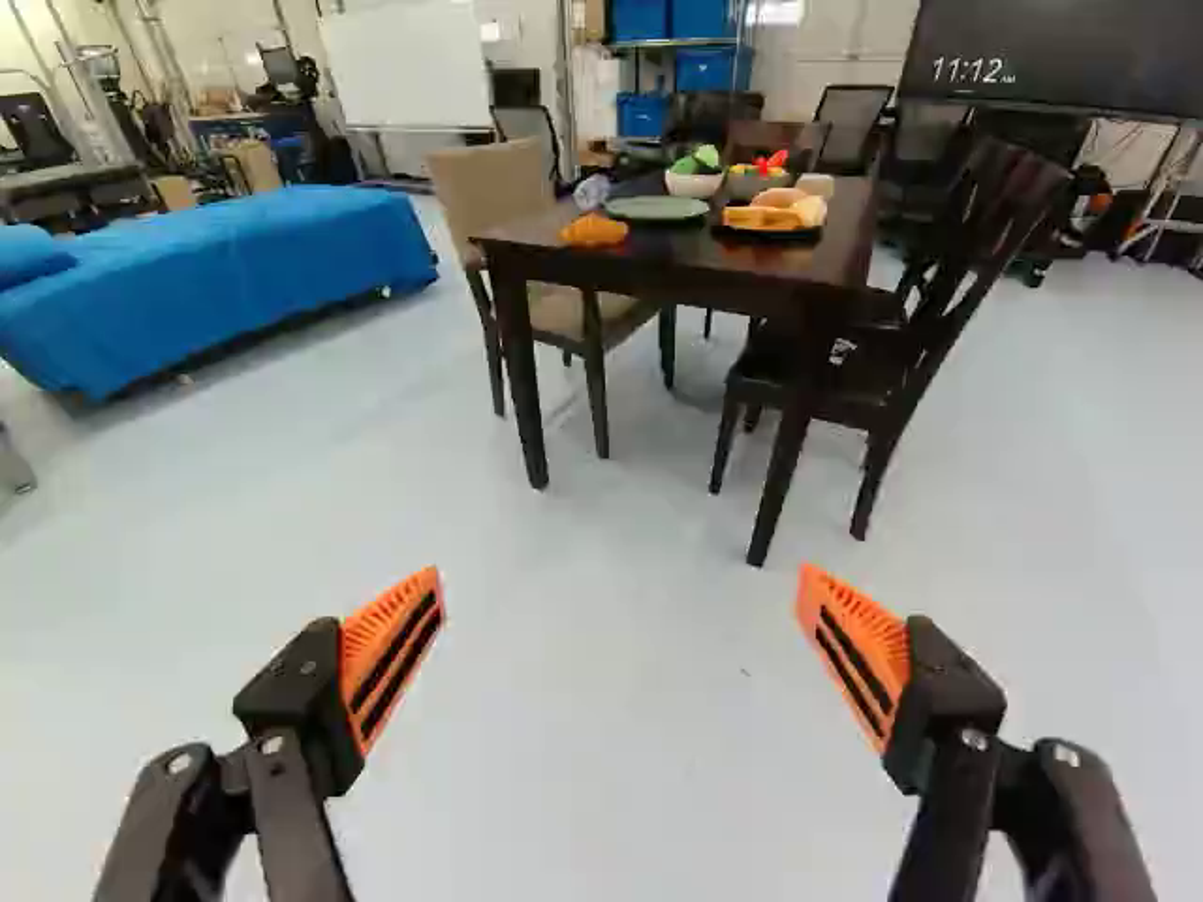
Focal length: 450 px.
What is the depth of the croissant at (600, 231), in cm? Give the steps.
True size ≈ 12.7 cm
Edges: (562, 231), (628, 231)
Size in pixels = 628 - 562 = 66 px
Depth = focal length * true size / size in pixels = 450 * 12.7 / 66 = 86.6 cm
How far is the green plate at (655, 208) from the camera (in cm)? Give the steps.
True size ≈ 24.4 cm
Edges: (606, 208), (709, 208)
Size in pixels = 709 - 606 = 103 px
Depth = focal length * true size / size in pixels = 450 * 24.4 / 103 = 106.6 cm
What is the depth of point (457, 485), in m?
1.40
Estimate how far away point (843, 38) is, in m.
3.38
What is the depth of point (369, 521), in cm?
129.2
